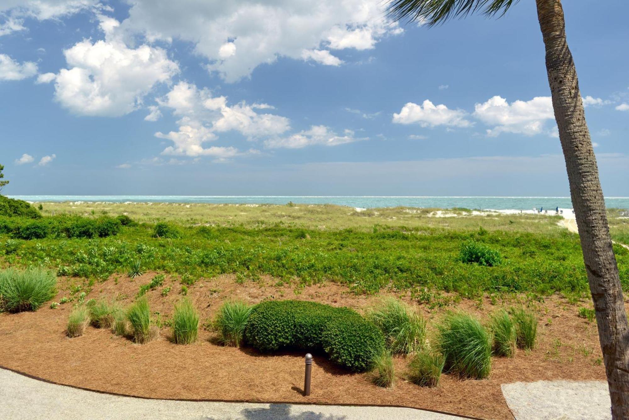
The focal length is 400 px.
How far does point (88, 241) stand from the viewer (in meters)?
14.4

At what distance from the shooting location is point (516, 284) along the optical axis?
9766 millimetres

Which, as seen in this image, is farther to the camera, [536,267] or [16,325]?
[536,267]

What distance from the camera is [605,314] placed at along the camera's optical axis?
3.62 m

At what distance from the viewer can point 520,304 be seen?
8234 mm

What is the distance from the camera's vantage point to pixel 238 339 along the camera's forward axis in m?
7.35

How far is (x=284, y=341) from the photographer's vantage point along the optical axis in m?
6.80

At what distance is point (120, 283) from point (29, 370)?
13.6ft

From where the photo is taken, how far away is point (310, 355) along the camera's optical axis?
527 centimetres

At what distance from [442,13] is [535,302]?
22.2 feet

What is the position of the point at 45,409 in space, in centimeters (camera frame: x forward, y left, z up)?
(516, 343, -254)

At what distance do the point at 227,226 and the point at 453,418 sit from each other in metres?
25.8

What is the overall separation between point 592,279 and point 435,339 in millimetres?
3398

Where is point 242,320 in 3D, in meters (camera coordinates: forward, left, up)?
(7.41, 1.31, -2.01)

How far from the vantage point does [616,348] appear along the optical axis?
363 cm

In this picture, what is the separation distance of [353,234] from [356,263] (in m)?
9.60

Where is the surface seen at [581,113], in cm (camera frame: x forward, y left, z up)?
(368, -243, 88)

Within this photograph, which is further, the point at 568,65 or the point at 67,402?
the point at 67,402

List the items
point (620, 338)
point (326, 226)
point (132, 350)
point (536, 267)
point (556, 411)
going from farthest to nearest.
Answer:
point (326, 226) > point (536, 267) > point (132, 350) > point (556, 411) > point (620, 338)

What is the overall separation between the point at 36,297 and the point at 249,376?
6.50 meters

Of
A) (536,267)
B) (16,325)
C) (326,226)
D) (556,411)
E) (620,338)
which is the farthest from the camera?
(326,226)

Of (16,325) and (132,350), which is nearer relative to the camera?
(132,350)

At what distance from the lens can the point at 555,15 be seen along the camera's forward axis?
391 cm
